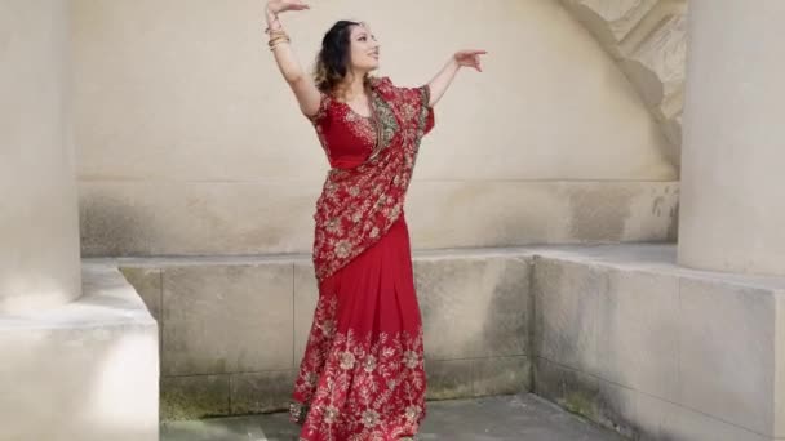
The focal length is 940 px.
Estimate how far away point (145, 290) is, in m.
4.645
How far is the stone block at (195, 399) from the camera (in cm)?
472.7
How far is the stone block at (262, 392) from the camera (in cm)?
484.4
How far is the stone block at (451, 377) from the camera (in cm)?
520.3
